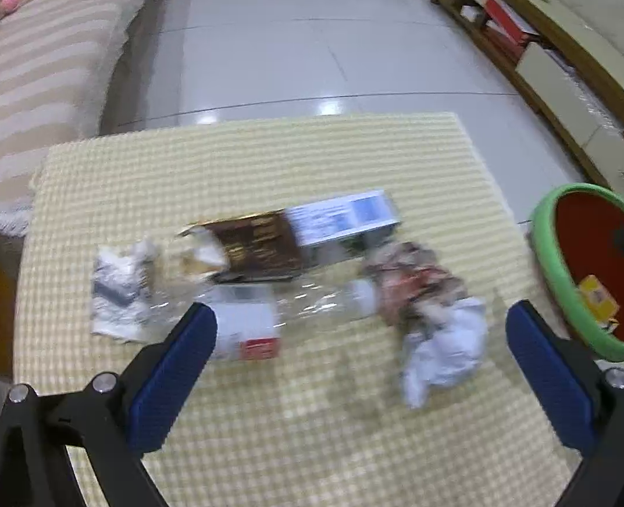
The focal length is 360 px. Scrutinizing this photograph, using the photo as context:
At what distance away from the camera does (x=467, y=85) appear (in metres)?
1.22

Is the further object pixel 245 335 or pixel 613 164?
pixel 613 164

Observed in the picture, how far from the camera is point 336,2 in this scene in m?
1.46

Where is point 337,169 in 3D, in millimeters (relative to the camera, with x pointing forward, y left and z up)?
(367, -25, 87)

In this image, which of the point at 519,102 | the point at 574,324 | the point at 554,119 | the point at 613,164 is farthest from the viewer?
the point at 519,102

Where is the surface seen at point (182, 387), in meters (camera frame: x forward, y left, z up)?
(0.093, 0.038, -0.039)

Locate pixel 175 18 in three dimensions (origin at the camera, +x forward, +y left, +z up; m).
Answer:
(1.271, 0.658, 1.005)

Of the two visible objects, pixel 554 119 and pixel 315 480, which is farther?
pixel 554 119

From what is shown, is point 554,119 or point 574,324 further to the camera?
point 554,119

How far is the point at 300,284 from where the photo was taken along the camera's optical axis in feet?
0.89

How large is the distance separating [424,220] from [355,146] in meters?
0.12

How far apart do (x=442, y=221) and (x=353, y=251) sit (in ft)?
0.37

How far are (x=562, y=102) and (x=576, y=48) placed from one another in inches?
8.89

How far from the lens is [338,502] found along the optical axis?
8.74 inches

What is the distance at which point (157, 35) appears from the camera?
1191 millimetres

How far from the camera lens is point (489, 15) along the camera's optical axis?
4.067 feet

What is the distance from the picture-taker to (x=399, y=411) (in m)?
0.26

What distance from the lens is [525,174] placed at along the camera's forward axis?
1.01 metres

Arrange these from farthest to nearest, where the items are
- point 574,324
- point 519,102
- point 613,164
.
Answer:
point 519,102
point 613,164
point 574,324

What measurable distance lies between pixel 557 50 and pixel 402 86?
0.70m

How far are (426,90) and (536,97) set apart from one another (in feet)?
1.61

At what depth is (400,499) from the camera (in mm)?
224

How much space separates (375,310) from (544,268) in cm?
18.9
